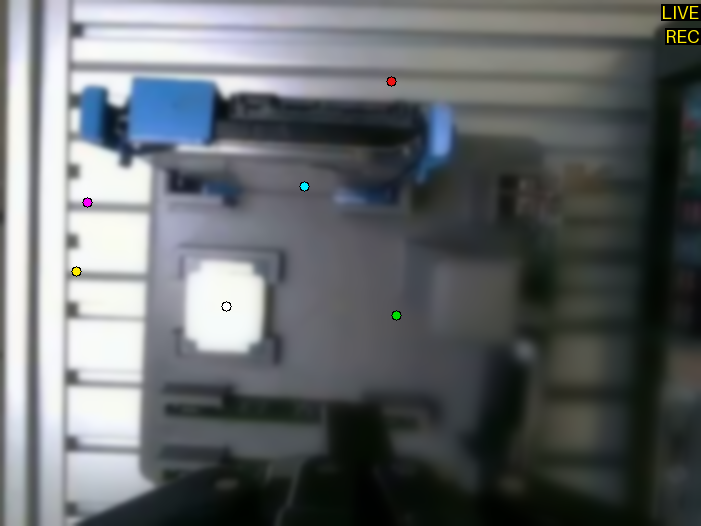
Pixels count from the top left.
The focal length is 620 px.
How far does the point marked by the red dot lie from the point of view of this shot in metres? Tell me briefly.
I'd estimate 0.350 m.

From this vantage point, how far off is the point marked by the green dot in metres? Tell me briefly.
Roughly 0.349 m.

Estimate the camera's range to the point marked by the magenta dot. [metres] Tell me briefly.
I'd say 0.345 m.

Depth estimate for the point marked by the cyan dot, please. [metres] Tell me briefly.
0.305 m or so.

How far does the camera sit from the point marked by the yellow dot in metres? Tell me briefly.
I'd estimate 0.348 m.

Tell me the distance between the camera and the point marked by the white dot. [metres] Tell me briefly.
Roughly 0.330 m.

